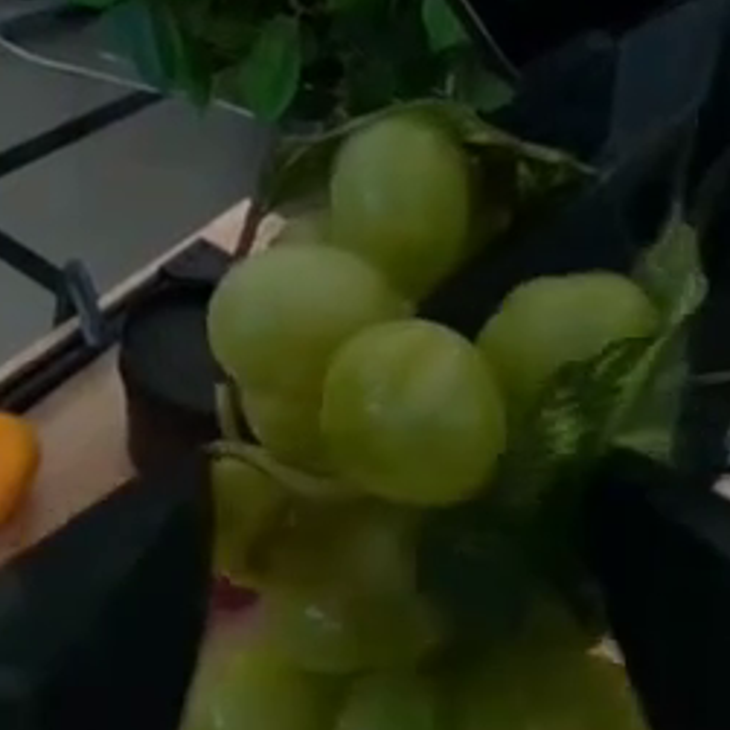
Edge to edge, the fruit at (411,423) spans 0.020 m.
